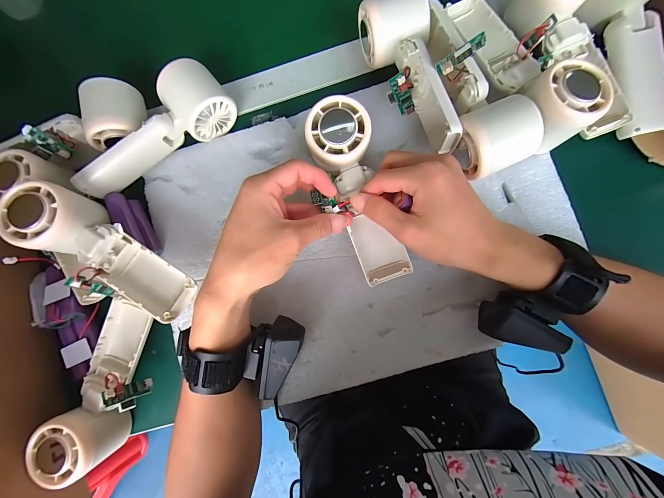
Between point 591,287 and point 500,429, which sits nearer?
point 591,287

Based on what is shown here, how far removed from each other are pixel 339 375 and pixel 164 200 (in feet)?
0.84

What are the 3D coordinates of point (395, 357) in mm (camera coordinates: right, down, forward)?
(60, 103, 264)

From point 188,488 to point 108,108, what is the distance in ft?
1.14

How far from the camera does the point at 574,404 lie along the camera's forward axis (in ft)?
2.93

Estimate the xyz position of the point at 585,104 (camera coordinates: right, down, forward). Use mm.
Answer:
(197, -113, 217)

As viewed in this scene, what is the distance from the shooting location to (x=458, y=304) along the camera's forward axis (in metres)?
0.26

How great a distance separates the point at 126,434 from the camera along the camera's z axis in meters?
0.28

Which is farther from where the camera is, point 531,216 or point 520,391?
point 520,391

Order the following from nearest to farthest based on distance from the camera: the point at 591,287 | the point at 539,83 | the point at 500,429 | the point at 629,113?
the point at 591,287 → the point at 539,83 → the point at 629,113 → the point at 500,429

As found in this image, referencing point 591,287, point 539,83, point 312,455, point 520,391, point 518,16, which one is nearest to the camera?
point 591,287

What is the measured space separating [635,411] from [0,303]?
4.550 ft

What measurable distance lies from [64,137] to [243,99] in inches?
7.31

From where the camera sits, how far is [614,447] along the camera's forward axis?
0.88 metres

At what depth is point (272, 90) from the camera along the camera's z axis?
31.2 centimetres

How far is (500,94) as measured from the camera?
252mm

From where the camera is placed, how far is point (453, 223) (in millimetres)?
199

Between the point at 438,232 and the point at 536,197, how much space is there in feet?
0.44

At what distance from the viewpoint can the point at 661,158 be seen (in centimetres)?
26.1

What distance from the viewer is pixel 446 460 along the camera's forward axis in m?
0.24

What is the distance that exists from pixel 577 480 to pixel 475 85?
0.978 ft

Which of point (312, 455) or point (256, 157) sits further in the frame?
point (312, 455)

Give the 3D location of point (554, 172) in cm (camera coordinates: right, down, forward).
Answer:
(21.0, -7.3, 26.3)
